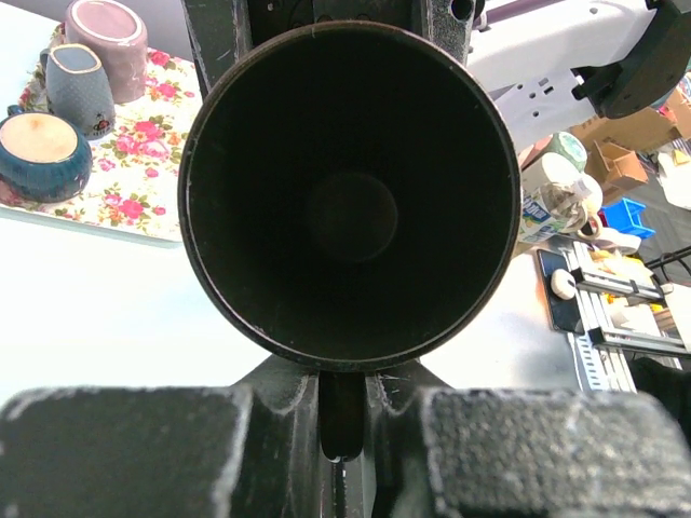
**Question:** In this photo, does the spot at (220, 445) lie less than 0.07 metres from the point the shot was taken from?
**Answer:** Yes

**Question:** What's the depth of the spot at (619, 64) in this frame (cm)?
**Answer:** Roughly 34.5 centimetres.

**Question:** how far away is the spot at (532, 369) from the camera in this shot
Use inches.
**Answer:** 26.2 inches, roughly.

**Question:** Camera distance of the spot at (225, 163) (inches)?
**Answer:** That's 3.8 inches.

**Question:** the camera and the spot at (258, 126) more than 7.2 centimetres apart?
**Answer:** Yes

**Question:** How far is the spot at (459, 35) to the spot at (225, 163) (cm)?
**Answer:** Somewhere around 10.3 centimetres.

